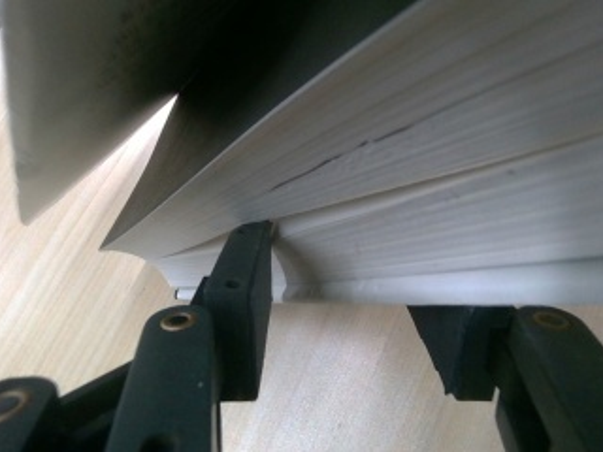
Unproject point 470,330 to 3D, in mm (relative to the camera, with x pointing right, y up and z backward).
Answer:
(31, -19, -75)

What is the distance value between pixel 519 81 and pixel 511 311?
43 mm

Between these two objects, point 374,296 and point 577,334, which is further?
point 374,296

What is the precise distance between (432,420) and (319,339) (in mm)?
54

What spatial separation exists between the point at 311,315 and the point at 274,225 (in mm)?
94

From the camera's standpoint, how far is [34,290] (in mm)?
245

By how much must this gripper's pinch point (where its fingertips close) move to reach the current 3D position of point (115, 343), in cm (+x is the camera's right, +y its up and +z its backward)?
(-10.7, -5.4, -9.9)

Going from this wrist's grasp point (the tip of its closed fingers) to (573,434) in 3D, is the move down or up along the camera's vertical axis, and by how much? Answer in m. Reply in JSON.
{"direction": "down", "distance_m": 0.017}

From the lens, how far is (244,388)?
0.076 m

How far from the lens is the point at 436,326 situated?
8.5 centimetres

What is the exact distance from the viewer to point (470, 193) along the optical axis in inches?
2.37

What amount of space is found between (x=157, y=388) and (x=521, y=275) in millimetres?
56

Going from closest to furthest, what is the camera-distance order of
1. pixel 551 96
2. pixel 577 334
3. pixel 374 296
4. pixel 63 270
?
pixel 551 96 → pixel 577 334 → pixel 374 296 → pixel 63 270

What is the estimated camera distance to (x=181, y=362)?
0.193 feet

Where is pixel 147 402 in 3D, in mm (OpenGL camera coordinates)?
(-20, -22, -52)

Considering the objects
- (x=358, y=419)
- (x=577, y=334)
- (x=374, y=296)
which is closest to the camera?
(x=577, y=334)

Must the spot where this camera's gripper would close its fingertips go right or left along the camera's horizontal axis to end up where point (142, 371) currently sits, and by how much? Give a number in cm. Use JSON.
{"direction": "left", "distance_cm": 3.2}

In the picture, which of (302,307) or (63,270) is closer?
(302,307)

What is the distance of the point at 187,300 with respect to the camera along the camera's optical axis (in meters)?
0.205

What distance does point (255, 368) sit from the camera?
0.076m

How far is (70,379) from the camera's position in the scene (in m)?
0.214

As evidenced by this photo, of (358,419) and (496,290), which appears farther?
(358,419)

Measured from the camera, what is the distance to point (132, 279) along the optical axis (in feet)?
0.734

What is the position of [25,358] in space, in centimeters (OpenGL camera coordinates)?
(-15.6, -7.5, -22.9)

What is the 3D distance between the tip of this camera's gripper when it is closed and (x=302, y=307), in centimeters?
8.0

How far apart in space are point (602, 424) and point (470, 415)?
0.116m
